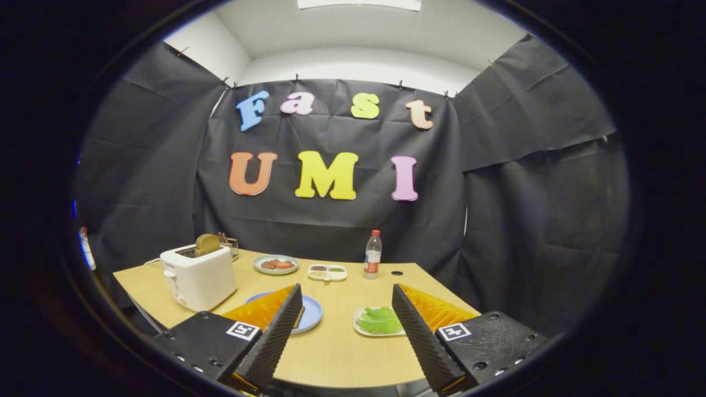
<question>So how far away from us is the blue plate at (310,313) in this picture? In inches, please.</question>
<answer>15.1 inches.</answer>
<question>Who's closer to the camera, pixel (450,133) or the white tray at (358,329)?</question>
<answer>The white tray at (358,329).</answer>
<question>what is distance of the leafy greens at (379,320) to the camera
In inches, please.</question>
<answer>14.6 inches.</answer>
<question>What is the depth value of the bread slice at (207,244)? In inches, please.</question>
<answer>14.0 inches.</answer>
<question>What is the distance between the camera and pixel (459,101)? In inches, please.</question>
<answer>39.6 inches.</answer>
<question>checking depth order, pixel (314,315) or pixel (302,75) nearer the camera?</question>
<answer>Pixel (314,315).</answer>
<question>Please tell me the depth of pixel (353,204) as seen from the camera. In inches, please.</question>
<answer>42.7 inches.</answer>
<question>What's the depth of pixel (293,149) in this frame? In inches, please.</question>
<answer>42.4 inches.</answer>
